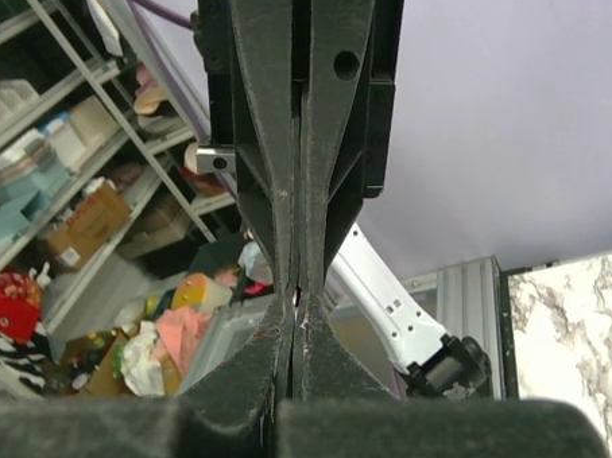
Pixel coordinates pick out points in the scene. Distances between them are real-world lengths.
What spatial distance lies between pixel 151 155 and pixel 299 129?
8.714 ft

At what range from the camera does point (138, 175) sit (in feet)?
9.491

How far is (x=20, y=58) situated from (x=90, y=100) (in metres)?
0.360

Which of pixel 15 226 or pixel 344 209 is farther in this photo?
pixel 15 226

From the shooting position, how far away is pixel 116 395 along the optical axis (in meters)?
2.125

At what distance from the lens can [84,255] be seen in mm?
2337

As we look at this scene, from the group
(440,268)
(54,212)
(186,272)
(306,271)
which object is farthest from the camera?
(186,272)

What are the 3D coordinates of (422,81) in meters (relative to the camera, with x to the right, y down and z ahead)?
(0.152, -0.192, 0.686)

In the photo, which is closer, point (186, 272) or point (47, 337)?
point (47, 337)

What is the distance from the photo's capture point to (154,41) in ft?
2.323

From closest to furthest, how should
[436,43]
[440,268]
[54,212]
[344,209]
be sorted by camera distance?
[344,209], [436,43], [440,268], [54,212]

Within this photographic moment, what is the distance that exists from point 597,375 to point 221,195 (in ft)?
7.683

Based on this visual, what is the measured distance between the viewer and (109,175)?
2.779m

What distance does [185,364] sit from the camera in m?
2.047

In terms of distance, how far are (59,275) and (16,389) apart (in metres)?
0.520

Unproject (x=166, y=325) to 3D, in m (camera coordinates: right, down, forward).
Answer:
(-0.568, 0.393, 2.168)

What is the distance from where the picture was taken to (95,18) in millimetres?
2329

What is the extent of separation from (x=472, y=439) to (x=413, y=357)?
21.68 inches

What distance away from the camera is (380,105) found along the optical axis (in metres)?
0.205

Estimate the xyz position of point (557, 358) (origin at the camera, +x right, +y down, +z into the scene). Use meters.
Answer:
(0.316, 0.164, 0.651)

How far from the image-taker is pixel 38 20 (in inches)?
97.33

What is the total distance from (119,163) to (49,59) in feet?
1.950

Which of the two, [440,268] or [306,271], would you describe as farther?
[440,268]
